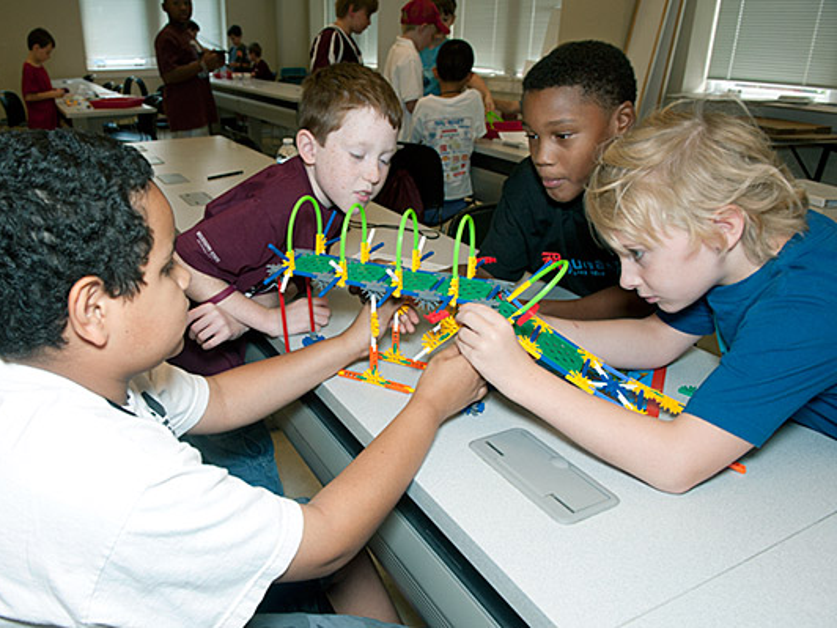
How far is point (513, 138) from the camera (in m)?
3.737
